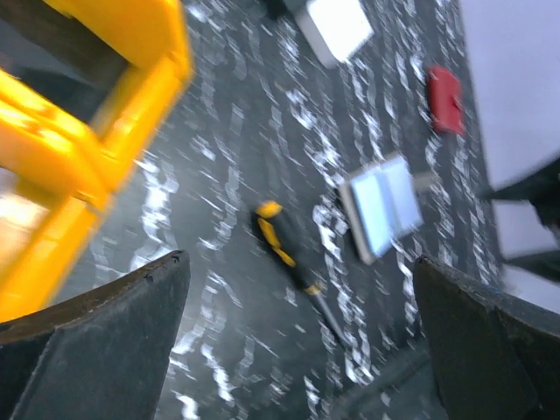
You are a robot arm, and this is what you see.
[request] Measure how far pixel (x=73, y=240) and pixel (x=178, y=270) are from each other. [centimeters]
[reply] 12 centimeters
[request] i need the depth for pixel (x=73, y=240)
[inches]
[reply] 9 inches
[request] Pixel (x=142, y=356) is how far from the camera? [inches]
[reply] 4 inches
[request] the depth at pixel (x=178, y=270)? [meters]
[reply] 0.14 meters
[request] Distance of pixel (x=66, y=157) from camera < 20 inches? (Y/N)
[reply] Y
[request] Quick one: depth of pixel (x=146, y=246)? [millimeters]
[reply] 298 millimeters
